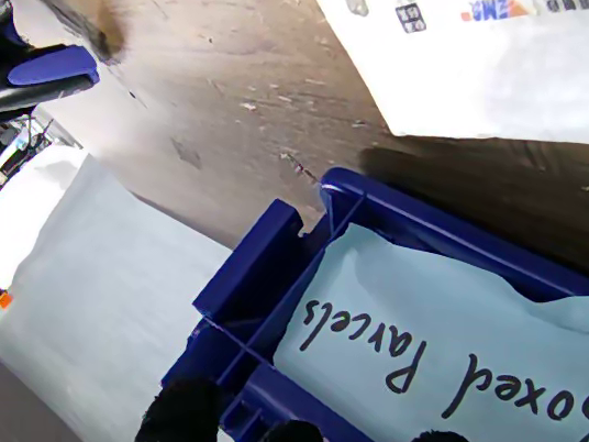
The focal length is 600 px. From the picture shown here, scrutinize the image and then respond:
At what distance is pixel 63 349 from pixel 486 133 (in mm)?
777

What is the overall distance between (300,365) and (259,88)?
0.465ft

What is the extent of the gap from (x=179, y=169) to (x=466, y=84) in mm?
451

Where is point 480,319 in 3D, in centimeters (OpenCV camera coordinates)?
(7.7, 4.1, 25.3)

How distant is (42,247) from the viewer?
0.958 m

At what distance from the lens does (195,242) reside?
83.3cm

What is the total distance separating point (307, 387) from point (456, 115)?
0.134 meters

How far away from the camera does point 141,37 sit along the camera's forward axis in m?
0.371

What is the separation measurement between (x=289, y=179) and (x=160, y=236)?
1.670 feet

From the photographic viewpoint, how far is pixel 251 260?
0.952 ft

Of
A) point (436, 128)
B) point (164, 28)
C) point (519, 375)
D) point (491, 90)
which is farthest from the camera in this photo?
point (164, 28)

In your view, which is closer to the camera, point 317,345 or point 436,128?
point 436,128

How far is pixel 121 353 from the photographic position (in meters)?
0.786

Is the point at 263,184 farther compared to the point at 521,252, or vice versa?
the point at 263,184

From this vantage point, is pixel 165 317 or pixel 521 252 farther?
pixel 165 317

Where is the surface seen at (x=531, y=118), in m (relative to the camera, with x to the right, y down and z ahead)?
(0.063, -0.027, 0.171)

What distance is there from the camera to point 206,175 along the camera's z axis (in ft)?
1.760

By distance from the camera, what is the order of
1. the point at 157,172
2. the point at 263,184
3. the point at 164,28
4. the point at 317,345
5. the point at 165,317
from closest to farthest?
1. the point at 317,345
2. the point at 164,28
3. the point at 263,184
4. the point at 157,172
5. the point at 165,317

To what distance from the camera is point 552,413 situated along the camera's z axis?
8.89 inches

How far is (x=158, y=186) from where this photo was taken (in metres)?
0.758

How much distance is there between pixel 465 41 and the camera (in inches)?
6.43

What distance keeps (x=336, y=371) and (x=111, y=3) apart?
0.804ft

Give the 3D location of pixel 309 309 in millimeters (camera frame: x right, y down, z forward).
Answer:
(6, 42, 279)
